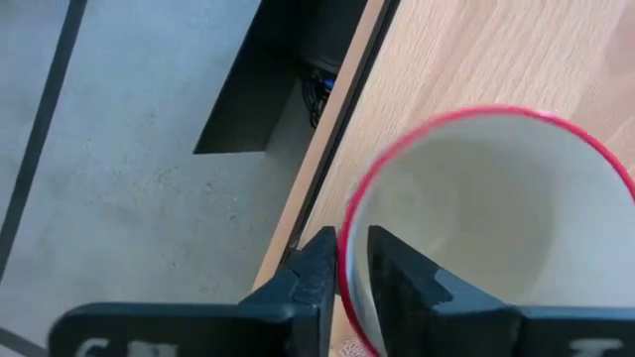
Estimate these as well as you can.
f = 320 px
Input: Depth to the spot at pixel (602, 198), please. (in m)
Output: approximately 0.120 meters
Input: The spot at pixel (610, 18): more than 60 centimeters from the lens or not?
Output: no
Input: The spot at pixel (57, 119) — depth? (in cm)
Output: approximately 126.7 centimeters
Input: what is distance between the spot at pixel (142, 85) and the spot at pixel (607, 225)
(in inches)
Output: approximately 55.5 inches
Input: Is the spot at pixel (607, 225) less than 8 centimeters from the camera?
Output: no
